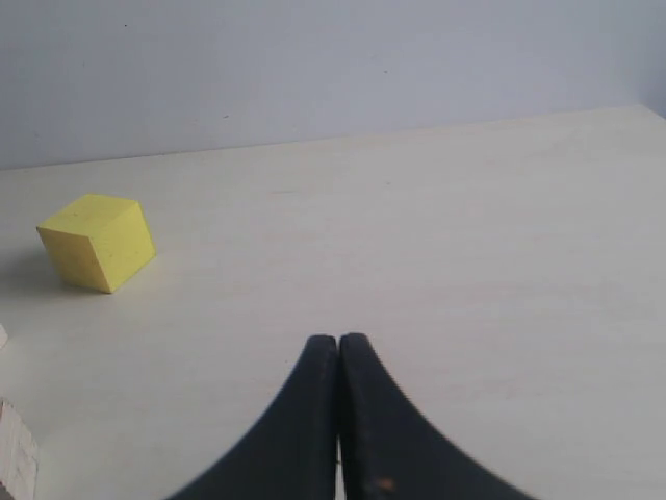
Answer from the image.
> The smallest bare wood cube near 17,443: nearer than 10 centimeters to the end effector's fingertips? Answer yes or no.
no
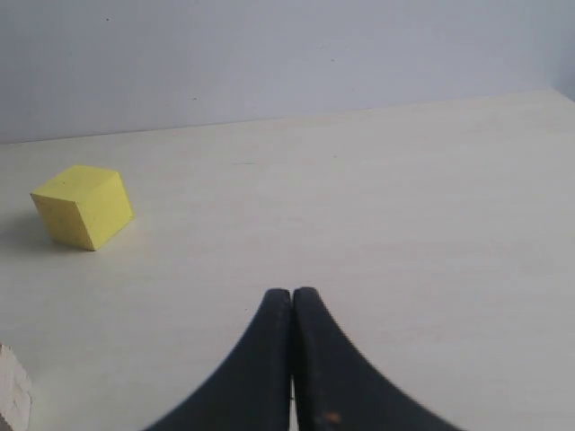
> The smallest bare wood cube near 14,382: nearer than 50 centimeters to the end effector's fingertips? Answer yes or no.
yes
